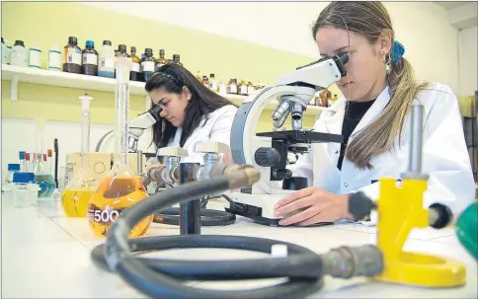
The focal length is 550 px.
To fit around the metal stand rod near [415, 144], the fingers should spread 17 mm.
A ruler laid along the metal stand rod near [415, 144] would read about 98 mm.
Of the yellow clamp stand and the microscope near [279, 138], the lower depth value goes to the yellow clamp stand.
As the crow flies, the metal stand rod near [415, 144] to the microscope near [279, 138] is 517 mm.
